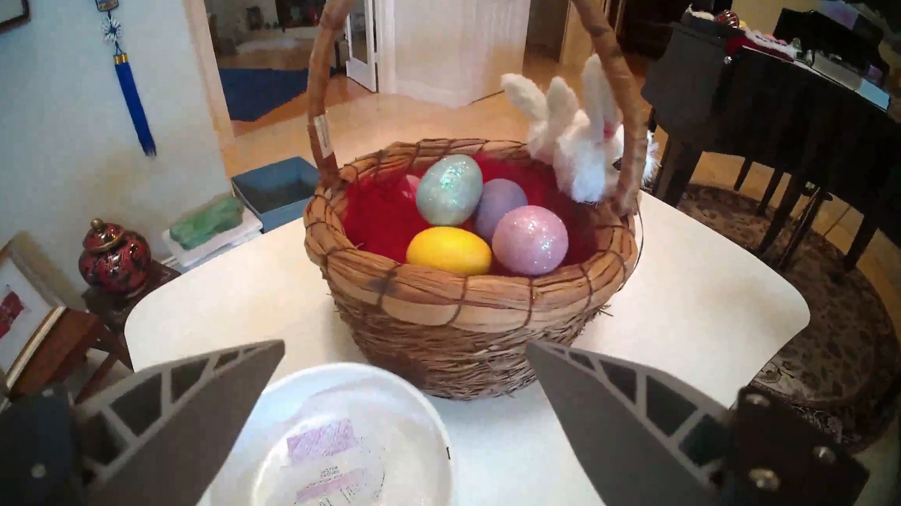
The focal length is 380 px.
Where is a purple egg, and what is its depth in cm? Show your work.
Position in the image: (530, 243)
Opposite edges: (495, 231), (567, 250)
Size in the image = √((567 − 495)² + (250 − 231)²) = 74 px
True size ≈ 4.1 cm
Distance from the camera = focal length × true size ÷ size in the image = 380 × 4.1 ÷ 74 = 21.1 cm
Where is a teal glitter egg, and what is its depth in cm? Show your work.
Position in the image: (451, 187)
Opposite edges: (449, 156), (449, 225)
Size in the image = 225 − 156 = 69 px
True size ≈ 4.6 cm
Distance from the camera = focal length × true size ÷ size in the image = 380 × 4.6 ÷ 69 = 25.3 cm
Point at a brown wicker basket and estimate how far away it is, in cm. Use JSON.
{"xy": [447, 331], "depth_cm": 21.1}
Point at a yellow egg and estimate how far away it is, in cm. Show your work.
Position in the image: (451, 248)
Opposite edges: (411, 241), (491, 258)
Size in the image = √((491 − 411)² + (258 − 241)²) = 82 px
True size ≈ 5.0 cm
Distance from the camera = focal length × true size ÷ size in the image = 380 × 5.0 ÷ 82 = 23.2 cm
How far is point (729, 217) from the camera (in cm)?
183.9
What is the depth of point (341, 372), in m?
0.243
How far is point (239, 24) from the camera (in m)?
4.860
